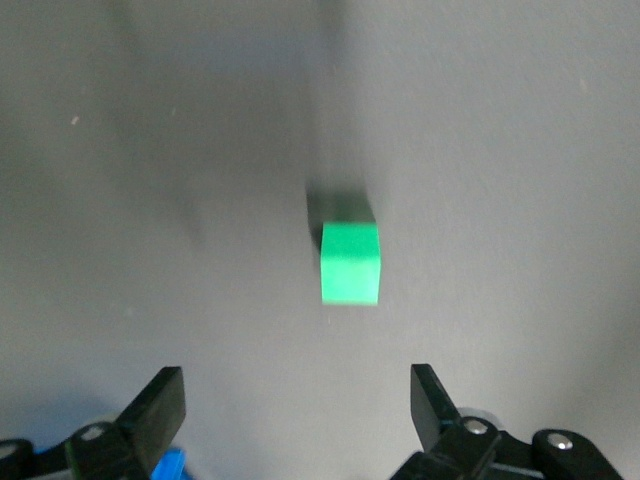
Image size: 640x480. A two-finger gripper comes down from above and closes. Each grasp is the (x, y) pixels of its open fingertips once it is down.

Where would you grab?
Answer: [[305, 254], [393, 255]]

